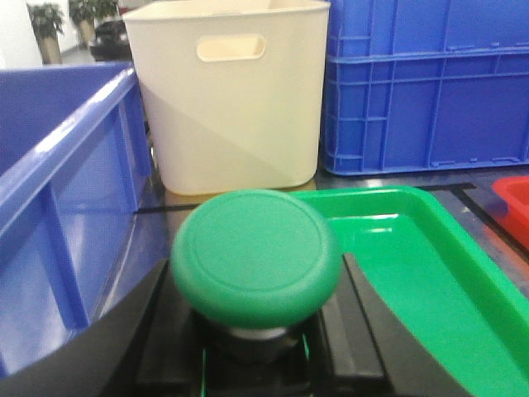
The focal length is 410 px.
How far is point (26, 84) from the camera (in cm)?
53.8
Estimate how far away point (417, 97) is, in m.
0.543
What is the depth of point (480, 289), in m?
0.352
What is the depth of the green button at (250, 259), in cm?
8.5
